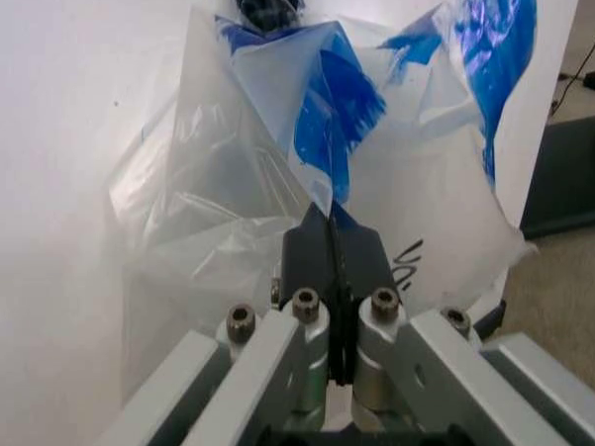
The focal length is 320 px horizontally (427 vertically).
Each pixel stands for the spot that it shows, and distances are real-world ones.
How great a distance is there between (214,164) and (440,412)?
227mm

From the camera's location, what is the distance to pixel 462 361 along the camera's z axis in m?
0.067

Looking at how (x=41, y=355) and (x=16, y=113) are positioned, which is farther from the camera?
(x=41, y=355)

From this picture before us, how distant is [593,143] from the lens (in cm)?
113.4

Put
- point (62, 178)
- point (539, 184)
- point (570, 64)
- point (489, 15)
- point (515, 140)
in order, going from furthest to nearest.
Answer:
point (570, 64) > point (539, 184) > point (515, 140) > point (62, 178) > point (489, 15)

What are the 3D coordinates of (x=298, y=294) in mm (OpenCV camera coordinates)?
(0, 15, 93)

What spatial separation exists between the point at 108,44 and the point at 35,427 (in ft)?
0.920

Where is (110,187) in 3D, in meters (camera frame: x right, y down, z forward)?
(-0.152, -0.022, 0.258)

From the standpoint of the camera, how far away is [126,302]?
300mm

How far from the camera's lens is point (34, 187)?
0.781 feet

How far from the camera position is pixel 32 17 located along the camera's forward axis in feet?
0.674

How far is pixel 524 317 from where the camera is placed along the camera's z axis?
30.59 inches

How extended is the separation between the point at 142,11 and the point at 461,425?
10.47 inches

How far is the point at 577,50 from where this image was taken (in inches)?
58.46

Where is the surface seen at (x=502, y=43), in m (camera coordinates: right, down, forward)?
(0.114, -0.075, 0.177)

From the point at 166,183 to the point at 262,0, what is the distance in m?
0.134

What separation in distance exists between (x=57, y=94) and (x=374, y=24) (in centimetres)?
27.8

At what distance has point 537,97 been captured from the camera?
1.699ft

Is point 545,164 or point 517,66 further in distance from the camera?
point 545,164

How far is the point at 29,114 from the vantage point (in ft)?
0.727

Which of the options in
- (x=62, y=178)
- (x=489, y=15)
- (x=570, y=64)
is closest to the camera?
(x=489, y=15)

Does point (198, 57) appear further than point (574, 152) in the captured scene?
No
